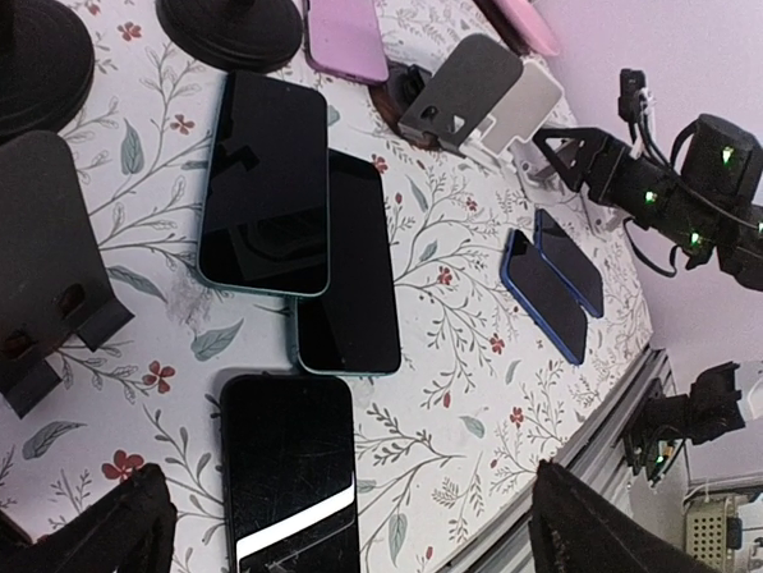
How far is the black stand located at [235, 22] from the end of the gripper fingers? No need to be exact. Write numbers in words.
Twenty-eight centimetres.

How far is the black phone located at [286, 426] from the end of the gripper fingers? No need to be exact. Write numbers in words.
Twelve centimetres.

